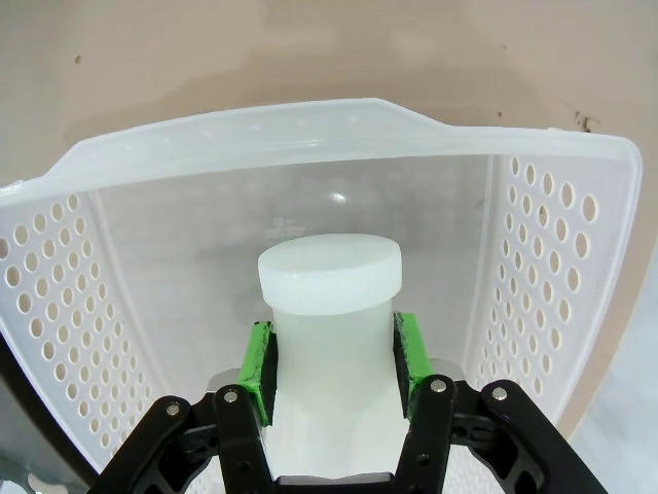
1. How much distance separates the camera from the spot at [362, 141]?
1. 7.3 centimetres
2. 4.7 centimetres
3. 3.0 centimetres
1
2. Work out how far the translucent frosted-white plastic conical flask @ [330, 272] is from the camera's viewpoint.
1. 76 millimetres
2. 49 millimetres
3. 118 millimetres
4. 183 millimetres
3
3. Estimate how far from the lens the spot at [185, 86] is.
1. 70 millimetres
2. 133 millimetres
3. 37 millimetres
2
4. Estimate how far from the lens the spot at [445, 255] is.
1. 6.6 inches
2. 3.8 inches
1
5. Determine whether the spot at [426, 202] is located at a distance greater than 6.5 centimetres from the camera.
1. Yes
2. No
1
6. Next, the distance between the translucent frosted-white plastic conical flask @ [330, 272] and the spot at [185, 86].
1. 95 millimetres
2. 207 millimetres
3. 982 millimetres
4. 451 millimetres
1
